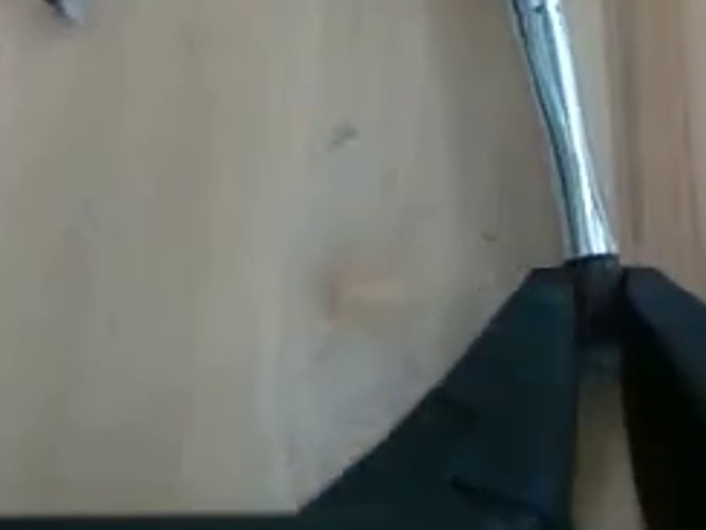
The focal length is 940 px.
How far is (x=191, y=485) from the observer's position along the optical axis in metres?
0.117

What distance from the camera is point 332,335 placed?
0.117 meters

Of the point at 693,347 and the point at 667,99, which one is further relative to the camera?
the point at 667,99

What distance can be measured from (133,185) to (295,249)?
2.3cm

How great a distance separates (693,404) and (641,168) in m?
0.045

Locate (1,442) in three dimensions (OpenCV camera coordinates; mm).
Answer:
(-40, 20, 123)

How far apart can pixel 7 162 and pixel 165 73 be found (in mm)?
23

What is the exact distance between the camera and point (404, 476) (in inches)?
2.53

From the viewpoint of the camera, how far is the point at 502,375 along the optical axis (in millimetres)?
77

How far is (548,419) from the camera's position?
0.070 m

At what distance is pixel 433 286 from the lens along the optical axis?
115 mm

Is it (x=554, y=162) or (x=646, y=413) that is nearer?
(x=646, y=413)

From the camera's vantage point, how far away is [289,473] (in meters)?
0.115

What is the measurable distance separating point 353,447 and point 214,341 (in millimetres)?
21

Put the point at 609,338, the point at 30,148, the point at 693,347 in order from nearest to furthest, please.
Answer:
the point at 693,347, the point at 609,338, the point at 30,148

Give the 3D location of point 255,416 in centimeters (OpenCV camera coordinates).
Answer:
(-1.1, 1.7, 11.7)

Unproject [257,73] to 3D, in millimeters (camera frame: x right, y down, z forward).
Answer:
(-12, -25, 125)

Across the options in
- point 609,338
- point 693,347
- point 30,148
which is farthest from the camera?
point 30,148

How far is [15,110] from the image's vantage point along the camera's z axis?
13.1 cm

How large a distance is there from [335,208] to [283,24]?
27 mm

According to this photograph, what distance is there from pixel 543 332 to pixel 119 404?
0.057m

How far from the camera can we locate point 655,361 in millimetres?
86
